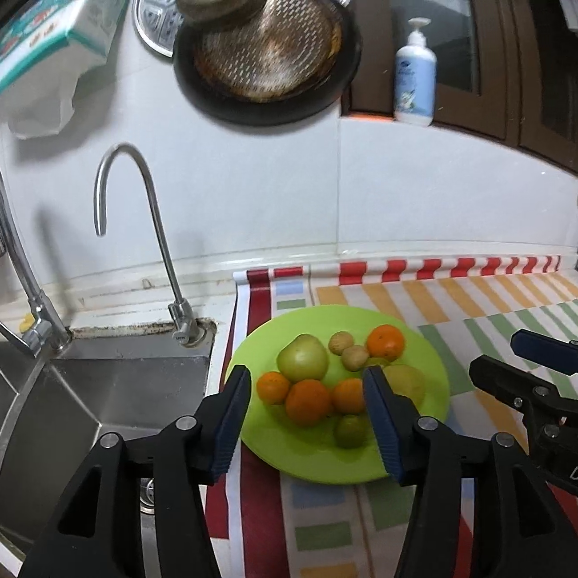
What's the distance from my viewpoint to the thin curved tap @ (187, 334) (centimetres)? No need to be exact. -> 32 centimetres from the camera.
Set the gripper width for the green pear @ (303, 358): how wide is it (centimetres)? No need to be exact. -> Somewhere near 5 centimetres.
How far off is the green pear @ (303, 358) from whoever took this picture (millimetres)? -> It's about 244 millimetres away.
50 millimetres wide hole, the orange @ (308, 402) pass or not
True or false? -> true
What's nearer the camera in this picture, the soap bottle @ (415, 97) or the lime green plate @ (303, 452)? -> The lime green plate is in front.
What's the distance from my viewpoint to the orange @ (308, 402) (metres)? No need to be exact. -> Around 0.21 metres.
